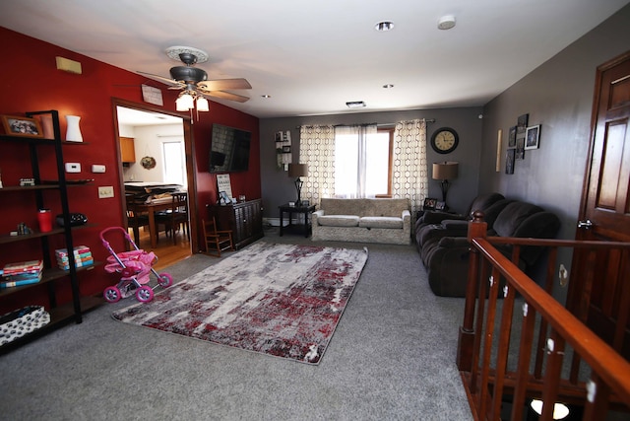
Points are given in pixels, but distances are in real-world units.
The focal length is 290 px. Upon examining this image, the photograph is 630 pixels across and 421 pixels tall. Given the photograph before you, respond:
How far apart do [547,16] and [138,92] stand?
4.17 m

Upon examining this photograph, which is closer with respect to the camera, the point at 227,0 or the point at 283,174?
the point at 227,0

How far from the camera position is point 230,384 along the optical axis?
1.92 meters

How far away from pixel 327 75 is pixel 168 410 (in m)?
3.59

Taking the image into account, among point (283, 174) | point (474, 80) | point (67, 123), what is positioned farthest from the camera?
point (283, 174)

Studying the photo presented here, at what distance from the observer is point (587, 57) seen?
2.54m

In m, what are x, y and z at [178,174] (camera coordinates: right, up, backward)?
(-3.72, 0.99, -7.91)

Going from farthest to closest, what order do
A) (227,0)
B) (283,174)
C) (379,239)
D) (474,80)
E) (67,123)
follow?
(283,174) → (379,239) → (474,80) → (67,123) → (227,0)

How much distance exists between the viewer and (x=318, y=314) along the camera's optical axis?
9.11 feet

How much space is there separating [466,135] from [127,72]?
5.56 meters

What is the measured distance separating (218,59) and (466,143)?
470 cm

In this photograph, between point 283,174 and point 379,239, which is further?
point 283,174

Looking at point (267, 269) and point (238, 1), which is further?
point (267, 269)

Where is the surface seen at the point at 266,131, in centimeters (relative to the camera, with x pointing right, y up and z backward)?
(-113, 182, -670)

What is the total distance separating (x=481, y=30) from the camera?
244 cm

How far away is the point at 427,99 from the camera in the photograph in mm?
4938

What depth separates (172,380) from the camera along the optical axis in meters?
1.95

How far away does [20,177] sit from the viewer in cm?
251

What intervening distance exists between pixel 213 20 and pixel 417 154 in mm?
4531

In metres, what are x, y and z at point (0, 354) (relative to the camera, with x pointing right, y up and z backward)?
(-2.39, -1.09, -2.20)

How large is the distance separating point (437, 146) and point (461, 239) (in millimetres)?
3135

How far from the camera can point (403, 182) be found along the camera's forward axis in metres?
5.90

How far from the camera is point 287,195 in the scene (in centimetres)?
677
